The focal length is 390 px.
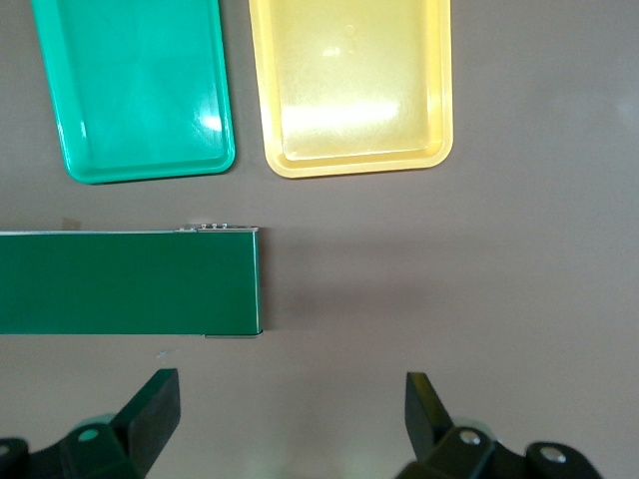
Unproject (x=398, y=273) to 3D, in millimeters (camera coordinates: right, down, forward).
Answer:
(119, 51, 601)

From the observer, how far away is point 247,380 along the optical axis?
64.1cm

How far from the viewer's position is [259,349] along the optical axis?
63.0 cm

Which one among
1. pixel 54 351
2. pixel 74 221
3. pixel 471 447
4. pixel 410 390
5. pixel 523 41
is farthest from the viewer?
pixel 54 351

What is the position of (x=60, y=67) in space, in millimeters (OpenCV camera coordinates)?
(-374, -248, 547)

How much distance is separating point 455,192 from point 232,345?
42.8 centimetres

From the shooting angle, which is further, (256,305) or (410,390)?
(256,305)

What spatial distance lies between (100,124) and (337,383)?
548mm

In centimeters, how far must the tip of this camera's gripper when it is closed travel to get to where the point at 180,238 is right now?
41.5

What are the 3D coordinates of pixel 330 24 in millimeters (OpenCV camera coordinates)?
(13, -303, 536)

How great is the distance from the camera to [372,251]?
23.46 inches

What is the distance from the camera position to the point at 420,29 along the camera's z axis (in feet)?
1.75

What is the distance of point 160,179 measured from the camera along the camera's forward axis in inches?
22.95

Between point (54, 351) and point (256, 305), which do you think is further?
point (54, 351)

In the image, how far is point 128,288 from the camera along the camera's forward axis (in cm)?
54.4

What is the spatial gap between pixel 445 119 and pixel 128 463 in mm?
548

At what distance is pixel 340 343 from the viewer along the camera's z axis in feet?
2.05

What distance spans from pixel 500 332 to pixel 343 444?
0.32m

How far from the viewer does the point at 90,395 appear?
0.65 meters

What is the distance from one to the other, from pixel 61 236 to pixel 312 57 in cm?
43.1

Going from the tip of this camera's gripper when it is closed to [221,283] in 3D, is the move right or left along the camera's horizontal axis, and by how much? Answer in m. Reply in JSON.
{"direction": "left", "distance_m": 0.131}

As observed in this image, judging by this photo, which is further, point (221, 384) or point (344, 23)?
point (221, 384)

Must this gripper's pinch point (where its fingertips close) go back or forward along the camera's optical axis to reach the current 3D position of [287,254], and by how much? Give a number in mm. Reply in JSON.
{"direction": "forward", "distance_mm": 436}

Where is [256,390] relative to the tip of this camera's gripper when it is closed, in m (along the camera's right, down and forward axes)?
(-0.099, 0.191, 0.480)

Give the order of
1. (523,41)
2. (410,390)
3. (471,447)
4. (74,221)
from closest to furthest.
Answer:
1. (471,447)
2. (410,390)
3. (523,41)
4. (74,221)

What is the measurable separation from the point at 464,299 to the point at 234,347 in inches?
14.88

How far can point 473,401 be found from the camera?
638 mm
